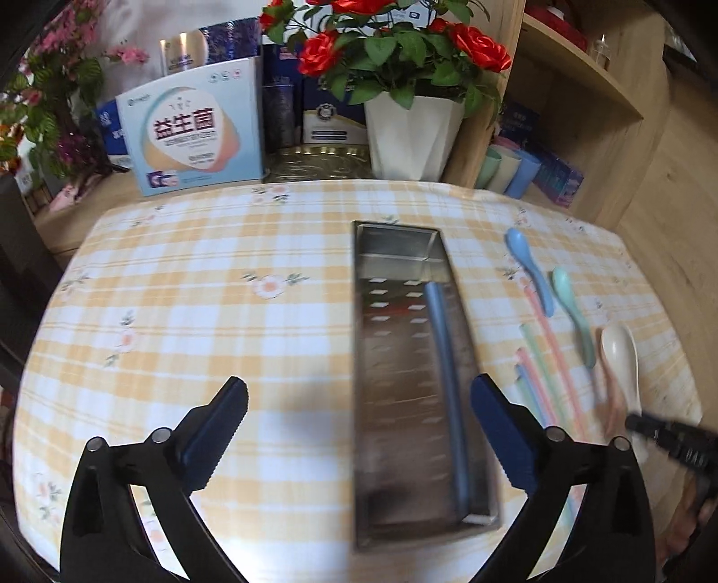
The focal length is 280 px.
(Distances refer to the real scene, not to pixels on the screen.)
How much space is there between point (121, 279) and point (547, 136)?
1.039m

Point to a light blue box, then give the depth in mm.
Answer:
(198, 135), 359 mm

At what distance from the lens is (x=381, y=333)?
247mm

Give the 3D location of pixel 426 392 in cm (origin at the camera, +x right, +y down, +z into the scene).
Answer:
(5.7, 7.8, 21.4)

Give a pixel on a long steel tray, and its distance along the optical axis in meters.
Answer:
[395,426], 0.195 meters

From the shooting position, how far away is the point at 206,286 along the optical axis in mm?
261

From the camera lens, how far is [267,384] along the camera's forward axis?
0.676 ft

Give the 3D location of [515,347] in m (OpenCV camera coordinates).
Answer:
(0.164, 0.051, 0.250)

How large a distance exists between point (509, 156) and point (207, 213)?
56.2 cm

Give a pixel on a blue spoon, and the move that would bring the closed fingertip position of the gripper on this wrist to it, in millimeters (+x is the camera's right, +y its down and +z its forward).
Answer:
[527,265], offset (231, -80, 191)

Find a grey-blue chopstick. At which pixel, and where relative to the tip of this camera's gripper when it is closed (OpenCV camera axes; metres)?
(442, 359), offset (0.076, 0.019, 0.103)

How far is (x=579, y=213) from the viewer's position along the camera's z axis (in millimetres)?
532

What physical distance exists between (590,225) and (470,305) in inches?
20.38

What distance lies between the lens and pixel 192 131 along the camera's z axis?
350mm

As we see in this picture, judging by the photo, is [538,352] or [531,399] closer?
[531,399]

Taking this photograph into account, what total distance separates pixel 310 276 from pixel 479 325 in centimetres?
18.0

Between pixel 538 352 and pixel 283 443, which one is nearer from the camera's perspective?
pixel 283 443

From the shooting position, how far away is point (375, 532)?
5.53 inches

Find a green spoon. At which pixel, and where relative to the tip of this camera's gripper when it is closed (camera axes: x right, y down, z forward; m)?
(572, 310), offset (0.281, -0.019, 0.149)

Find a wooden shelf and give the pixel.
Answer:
(579,76)

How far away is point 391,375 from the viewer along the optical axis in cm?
22.2

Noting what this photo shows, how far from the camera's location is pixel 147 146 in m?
0.340

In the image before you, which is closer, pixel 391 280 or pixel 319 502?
pixel 319 502
